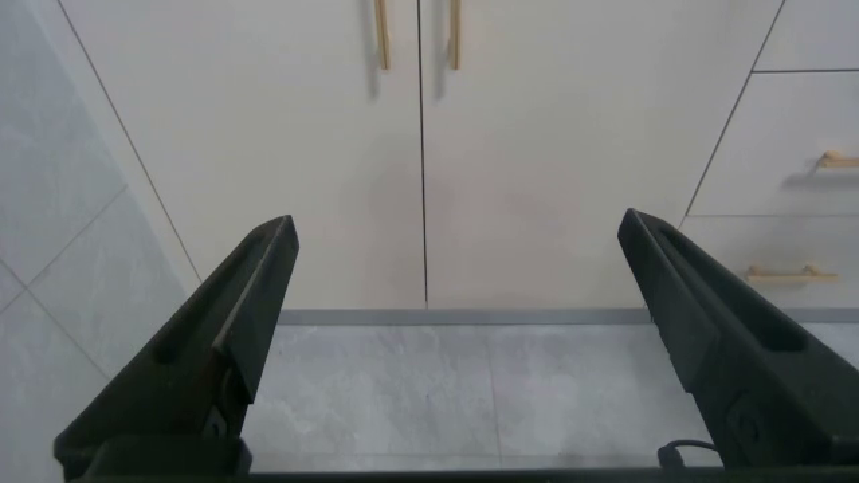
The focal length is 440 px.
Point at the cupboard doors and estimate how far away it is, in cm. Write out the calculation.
Location: (564, 148)
Opposite edges: (426, 154), (712, 154)
Size in pixels = 712 - 426 = 286 px
Real size ≈ 40.4 cm
Distance from the camera = focal length * real size / size in pixels = 440 * 40.4 / 286 = 62.2 cm
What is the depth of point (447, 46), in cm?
51.7
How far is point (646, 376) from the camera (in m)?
0.860
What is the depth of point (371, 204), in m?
0.677
